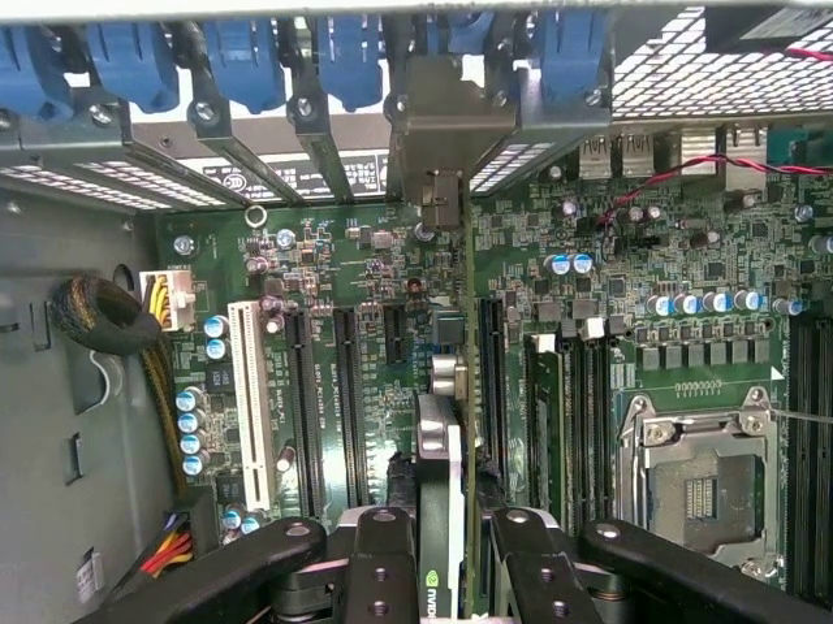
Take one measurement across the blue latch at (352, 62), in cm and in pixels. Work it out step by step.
Real size: about 1.1 cm
Opposite edges: (318, 64), (378, 61)
Size in the image = sqrt((378 - 318)^2 + (64 - 61)^2) = 60 px
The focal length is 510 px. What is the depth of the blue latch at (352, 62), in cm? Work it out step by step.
Distance = focal length * real size / size in the image = 510 * 1.1 / 60 = 9.3 cm
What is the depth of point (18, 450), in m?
0.138
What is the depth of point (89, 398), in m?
0.170
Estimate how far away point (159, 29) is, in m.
0.094
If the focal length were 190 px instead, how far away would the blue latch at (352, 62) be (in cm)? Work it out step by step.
Distance = focal length * real size / size in the image = 190 * 1.1 / 60 = 3.5 cm
